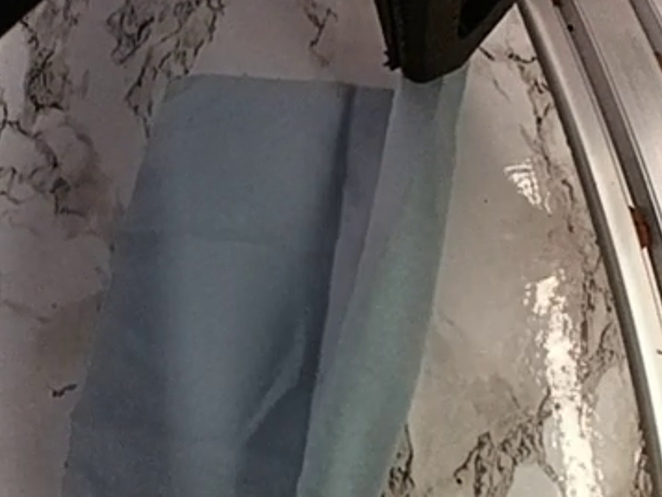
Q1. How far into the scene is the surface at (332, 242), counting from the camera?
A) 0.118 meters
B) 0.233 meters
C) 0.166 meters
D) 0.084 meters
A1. C) 0.166 meters

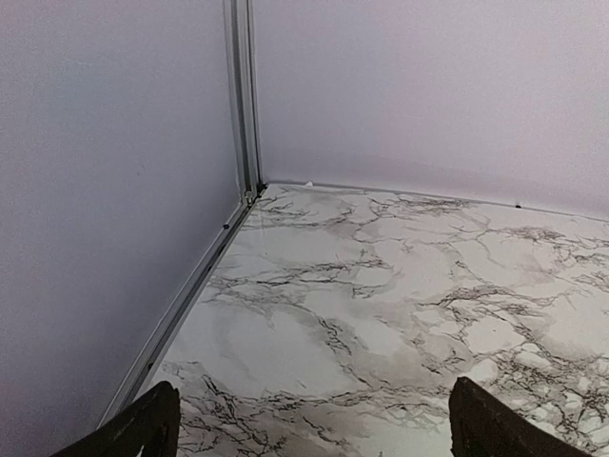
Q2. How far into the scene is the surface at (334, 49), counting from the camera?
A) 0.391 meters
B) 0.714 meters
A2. A) 0.391 meters

